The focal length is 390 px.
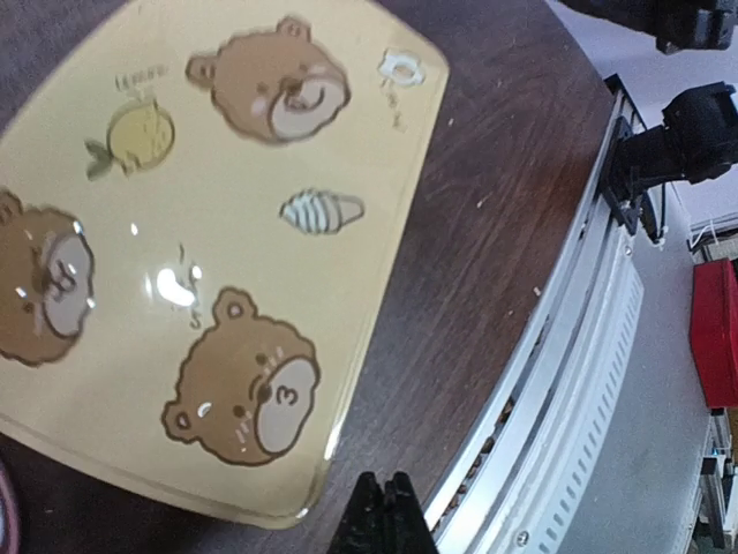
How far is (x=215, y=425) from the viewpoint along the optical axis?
81 millimetres

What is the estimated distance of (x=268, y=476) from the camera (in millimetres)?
84

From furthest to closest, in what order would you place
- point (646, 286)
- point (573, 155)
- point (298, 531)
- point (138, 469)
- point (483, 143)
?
point (646, 286) → point (573, 155) → point (483, 143) → point (298, 531) → point (138, 469)

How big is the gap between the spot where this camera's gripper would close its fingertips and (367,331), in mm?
43

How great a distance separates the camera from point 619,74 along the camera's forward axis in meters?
0.466

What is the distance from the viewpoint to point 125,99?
77 mm

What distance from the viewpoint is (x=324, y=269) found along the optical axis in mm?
103

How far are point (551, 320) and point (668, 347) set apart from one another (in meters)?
0.256

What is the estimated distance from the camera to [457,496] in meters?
0.176

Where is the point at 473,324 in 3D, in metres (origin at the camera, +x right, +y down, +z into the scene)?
(0.050, 0.020, 0.201)

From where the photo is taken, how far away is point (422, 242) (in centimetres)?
19.2

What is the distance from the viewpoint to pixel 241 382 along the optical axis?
0.086m

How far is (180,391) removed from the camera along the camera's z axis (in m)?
0.078

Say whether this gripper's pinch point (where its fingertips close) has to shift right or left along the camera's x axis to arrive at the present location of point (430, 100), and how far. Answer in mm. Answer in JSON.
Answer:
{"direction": "right", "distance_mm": 19}

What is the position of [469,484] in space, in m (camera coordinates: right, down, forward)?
(0.047, 0.102, 0.182)

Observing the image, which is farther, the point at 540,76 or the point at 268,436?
the point at 540,76

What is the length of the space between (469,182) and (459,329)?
0.291ft

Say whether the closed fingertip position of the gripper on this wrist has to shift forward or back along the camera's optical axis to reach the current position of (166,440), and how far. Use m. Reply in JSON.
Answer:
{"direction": "back", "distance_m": 0.019}

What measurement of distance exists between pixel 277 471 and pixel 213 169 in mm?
77

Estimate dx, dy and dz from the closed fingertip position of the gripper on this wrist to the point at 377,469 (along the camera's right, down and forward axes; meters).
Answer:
(-0.002, 0.025, 0.063)

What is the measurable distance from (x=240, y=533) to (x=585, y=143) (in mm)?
409

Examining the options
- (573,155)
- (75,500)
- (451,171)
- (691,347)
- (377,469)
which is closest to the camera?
(75,500)

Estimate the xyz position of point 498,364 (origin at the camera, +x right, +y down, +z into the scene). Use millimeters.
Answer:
(66, 42, 206)

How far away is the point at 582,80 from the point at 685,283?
0.325 m

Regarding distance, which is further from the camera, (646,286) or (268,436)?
(646,286)

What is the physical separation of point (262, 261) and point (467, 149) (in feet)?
0.576

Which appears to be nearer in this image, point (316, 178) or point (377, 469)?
point (316, 178)
